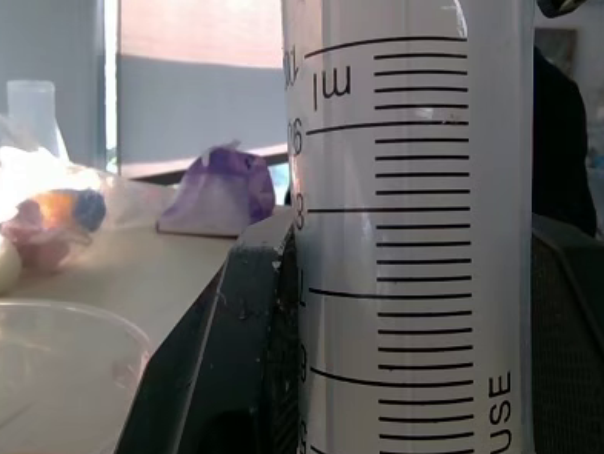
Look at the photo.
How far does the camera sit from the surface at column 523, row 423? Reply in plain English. Approximately 3.3in.
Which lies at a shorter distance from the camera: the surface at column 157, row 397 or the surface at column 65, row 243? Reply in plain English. The surface at column 157, row 397 is closest.
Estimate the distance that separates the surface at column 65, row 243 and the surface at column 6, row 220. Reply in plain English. I'd say 2.1in.
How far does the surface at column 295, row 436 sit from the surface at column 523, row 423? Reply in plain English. Around 1.3in.
